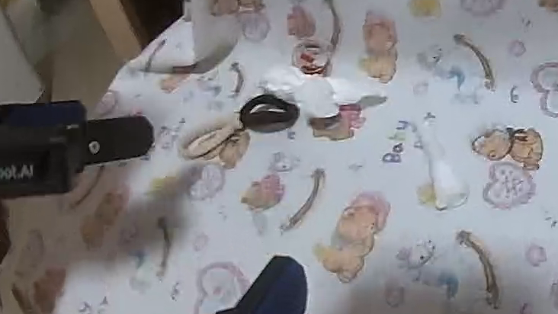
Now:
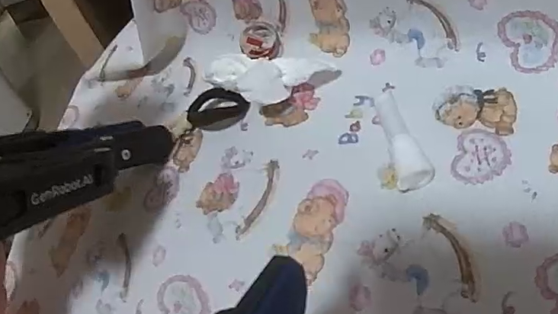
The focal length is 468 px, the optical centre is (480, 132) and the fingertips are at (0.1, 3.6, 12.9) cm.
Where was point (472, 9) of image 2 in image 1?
[511, 56]
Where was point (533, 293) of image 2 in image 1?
[547, 305]
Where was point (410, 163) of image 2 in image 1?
[447, 186]
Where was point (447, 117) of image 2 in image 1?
[481, 149]
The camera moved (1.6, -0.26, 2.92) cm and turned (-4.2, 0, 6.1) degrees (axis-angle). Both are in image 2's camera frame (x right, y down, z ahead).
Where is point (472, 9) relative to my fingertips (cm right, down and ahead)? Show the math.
In image 1: (511, 56)
Lens distortion: small
Corrected for the turn = (511, 56) rotated by (4.2, 0, -6.1) degrees = (501, 17)
Shift in x = 501 − 472 = 29 px
Pixels from centre = 501 − 480 = 21 px
Depth = (focal length × move right − pixels from centre × move ahead) ÷ shift = (468 × 1.6 − 21 × 2.92) ÷ 29 = (748.8 − 61.32) ÷ 29 = 687.48 ÷ 29 = 23.7 cm
Right of the camera ≈ -0.4 cm
Down from the camera ≈ -6.4 cm
From the fingertips = (right, down, depth) − fingertips = (-0.4, -6.4, 23.7) − (0.1, 3.6, 12.9) = (-0.5, -10.0, 10.8) cm
Would closing now pinch that exact spot? no
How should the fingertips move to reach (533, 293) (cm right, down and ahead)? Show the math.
In image 1: (547, 305)
Lens distortion: too large to triangulate
Estimated depth ≈ 16.0 cm
Right of the camera ≈ 1.9 cm
Down from the camera ≈ 5.8 cm
From the fingertips = (right, down, depth) − fingertips = (1.9, 5.8, 16.0) − (0.1, 3.6, 12.9) = (1.8, 2.2, 3.1) cm
Would closing now pinch that exact spot? no
